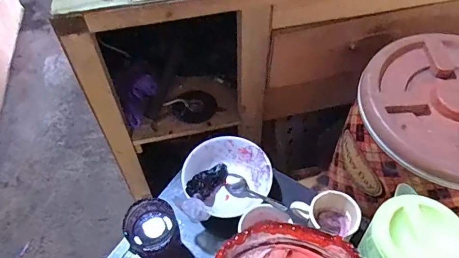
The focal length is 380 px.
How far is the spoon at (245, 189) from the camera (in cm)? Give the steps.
Edges: (225, 187), (287, 208)
Real span parallel to the image plane ≈ 11.2 cm
Span in pixels = √((287 - 225)² + (208 - 187)²) = 65 px
Distance from the camera = focal length · real span / span in pixels = 380 · 11.2 / 65 = 65.5 cm
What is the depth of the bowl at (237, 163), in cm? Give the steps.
Edges: (180, 176), (272, 176)
Real span parallel to the image plane ≈ 16.8 cm
Span in pixels = 272 - 180 = 92 px
Distance from the camera = focal length · real span / span in pixels = 380 · 16.8 / 92 = 69.4 cm
